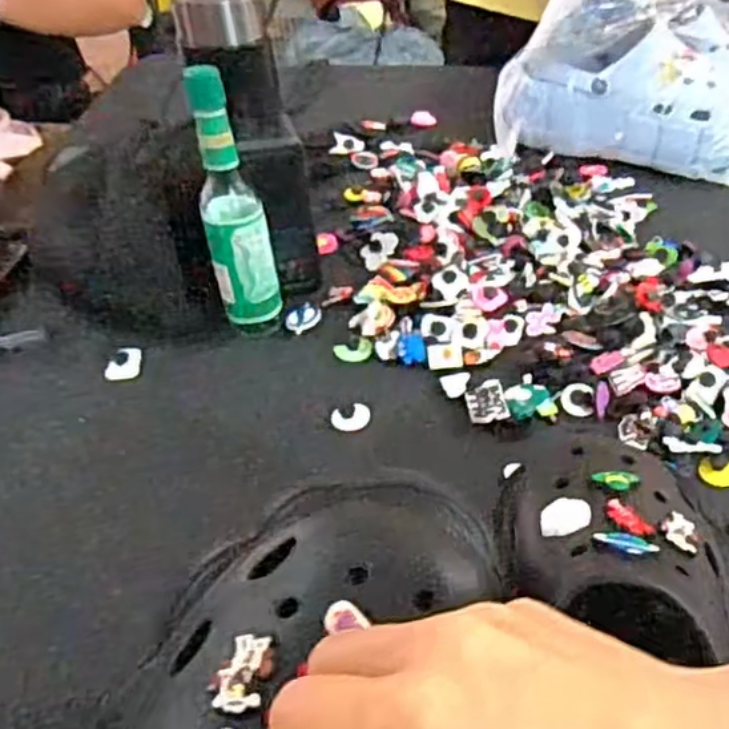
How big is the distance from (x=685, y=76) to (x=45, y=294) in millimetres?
590

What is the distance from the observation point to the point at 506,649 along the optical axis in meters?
0.221

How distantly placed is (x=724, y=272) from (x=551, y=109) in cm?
25.7

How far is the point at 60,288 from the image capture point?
68.0 centimetres

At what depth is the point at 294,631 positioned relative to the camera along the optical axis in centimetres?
30.4

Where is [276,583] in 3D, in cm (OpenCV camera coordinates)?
(-2.9, 8.2, 32.1)

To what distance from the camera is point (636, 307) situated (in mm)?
604

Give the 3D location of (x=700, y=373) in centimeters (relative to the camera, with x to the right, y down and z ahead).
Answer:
(23.6, 0.6, 53.6)

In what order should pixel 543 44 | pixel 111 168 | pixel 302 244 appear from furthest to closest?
1. pixel 543 44
2. pixel 111 168
3. pixel 302 244

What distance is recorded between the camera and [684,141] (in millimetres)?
748

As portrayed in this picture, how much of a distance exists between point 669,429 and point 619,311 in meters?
0.140

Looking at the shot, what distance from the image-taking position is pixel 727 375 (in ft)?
1.747

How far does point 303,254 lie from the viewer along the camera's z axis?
0.650 m

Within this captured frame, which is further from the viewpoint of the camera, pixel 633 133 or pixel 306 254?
pixel 633 133

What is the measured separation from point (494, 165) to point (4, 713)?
68.2 centimetres

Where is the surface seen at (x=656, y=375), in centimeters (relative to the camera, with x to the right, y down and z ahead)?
(20.6, 0.8, 54.4)

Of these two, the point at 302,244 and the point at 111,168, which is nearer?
the point at 302,244

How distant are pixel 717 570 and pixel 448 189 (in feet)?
1.509

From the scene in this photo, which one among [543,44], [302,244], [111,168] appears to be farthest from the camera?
[543,44]

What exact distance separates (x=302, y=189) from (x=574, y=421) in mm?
270

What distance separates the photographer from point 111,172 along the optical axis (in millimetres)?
714

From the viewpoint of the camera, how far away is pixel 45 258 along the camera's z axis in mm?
693
